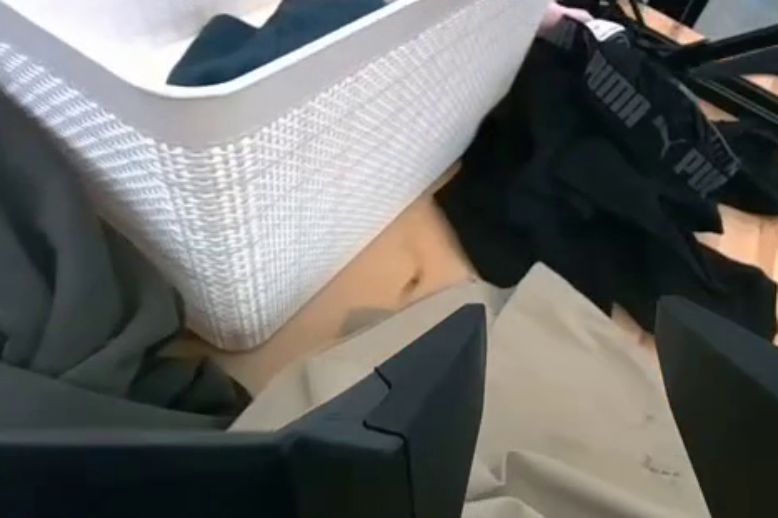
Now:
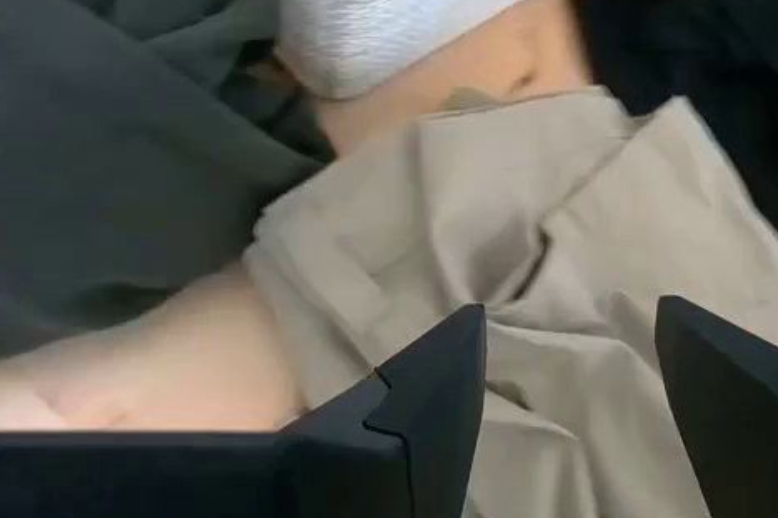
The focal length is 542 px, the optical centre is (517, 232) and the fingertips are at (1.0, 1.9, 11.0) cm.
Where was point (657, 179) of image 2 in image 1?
[531, 337]
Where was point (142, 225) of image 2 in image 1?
out of view
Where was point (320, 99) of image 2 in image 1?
[231, 354]
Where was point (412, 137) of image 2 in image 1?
[303, 373]
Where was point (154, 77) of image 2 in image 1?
[69, 402]
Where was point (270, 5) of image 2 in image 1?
[169, 306]
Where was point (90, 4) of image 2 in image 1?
[17, 362]
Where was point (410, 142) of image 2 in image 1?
[303, 377]
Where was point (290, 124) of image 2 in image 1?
[199, 390]
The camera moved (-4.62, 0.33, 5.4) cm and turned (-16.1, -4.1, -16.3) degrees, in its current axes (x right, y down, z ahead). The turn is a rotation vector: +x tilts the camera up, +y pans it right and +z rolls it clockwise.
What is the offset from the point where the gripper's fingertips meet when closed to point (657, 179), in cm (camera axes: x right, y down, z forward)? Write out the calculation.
In image 1: (531, 337)
Lens distortion: small
Corrected for the turn = (531, 337) rotated by (16.1, 4.1, 16.3) degrees = (561, 191)
Parallax in x = 561 − 657 = -96 px
Pixels from centre = 561 − 517 = 44 px
Depth = (focal length × move right − pixels from centre × move ahead) / parallax = (542 × (-4.62) − 44 × 5.4) / (-96) = (-2504.04 − 237.6) / (-96) = -2741.64 / (-96) = 28.6 cm
Right of the camera = (x − centre x) × depth / focal length = (657 − 517) × 28.6 / 542 = 7.4 cm
Down from the camera = (y − centre y) × depth / focal length = (179 − 232) × 28.6 / 542 = -2.8 cm
Offset = (right, down, depth) − fingertips = (7.4, -2.8, 28.6) − (1.0, 1.9, 11.0) = (6.4, -4.7, 17.6) cm
Between the fingers? no
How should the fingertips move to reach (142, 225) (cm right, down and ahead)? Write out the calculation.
In image 1: out of view, so can't triangulate
Depth by eye ≈ 17.9 cm
Right of the camera ≈ -12.6 cm
Down from the camera ≈ -0.2 cm
Offset = (right, down, depth) − fingertips = (-12.6, -0.2, 17.9) − (1.0, 1.9, 11.0) = (-13.6, -2.1, 6.9) cm
Between the fingers? no
